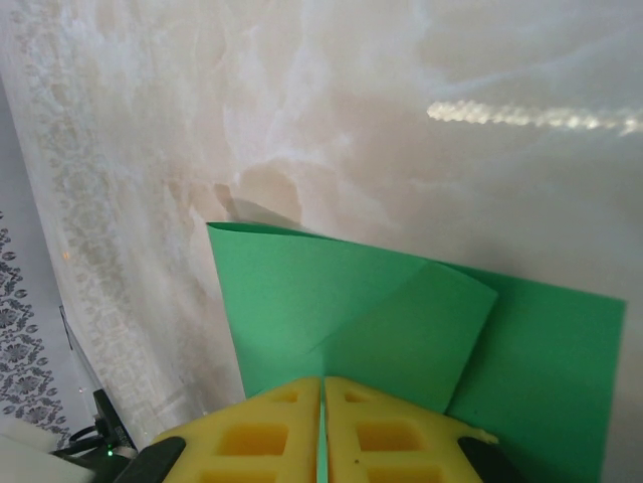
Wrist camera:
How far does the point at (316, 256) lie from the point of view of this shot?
84 millimetres
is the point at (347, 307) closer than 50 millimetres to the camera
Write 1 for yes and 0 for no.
0
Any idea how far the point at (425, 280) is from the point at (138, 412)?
313 millimetres
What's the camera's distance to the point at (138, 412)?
304 millimetres
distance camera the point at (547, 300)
52 millimetres
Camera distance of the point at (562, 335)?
51 millimetres
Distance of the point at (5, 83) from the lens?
410 millimetres
